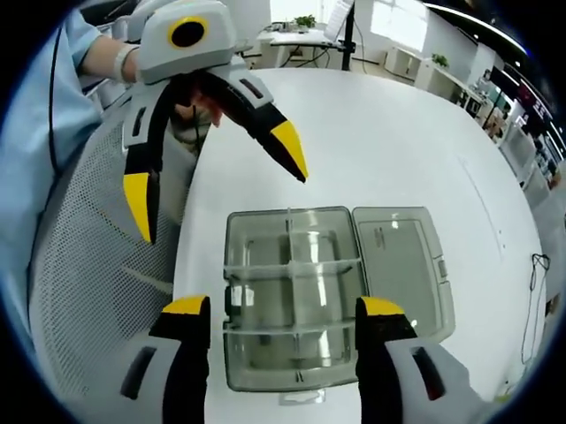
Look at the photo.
From the camera's viewpoint, is the box at <248, 362> closer in than the point at <317, 169>?
A. No
B. Yes
B
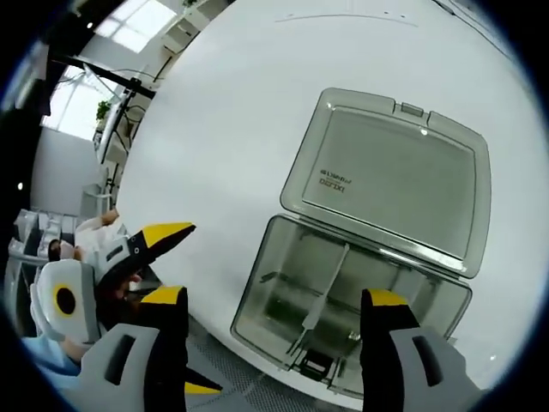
From the camera's viewpoint, is the box at <283, 258> closer in than the point at <399, 230>?
A. No
B. Yes
A
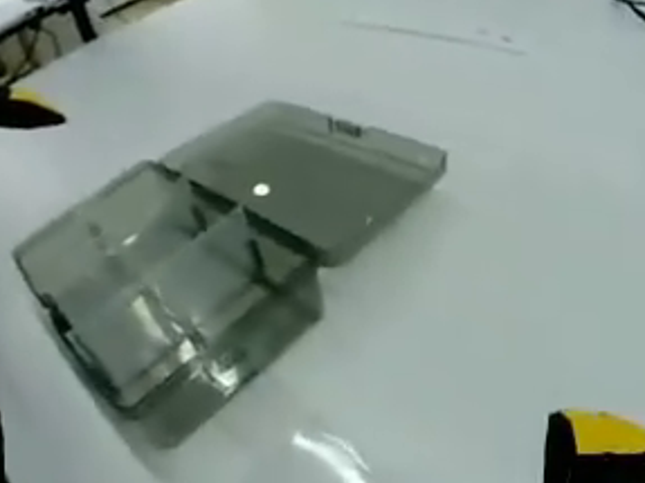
From the camera's viewpoint, is the point at <273, 409> closer in than the point at <282, 1>?
A. Yes
B. No
A
